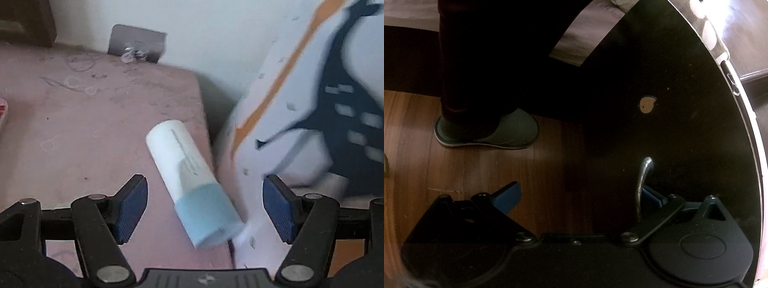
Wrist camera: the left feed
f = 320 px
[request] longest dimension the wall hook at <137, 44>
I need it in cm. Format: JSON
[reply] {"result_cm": 5.9}
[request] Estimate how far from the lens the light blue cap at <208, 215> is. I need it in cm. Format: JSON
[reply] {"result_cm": 18.1}
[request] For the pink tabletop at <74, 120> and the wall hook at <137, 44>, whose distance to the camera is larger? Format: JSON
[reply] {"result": "wall hook"}
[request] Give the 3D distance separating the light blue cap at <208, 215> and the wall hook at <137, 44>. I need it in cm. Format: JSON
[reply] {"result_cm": 19.6}
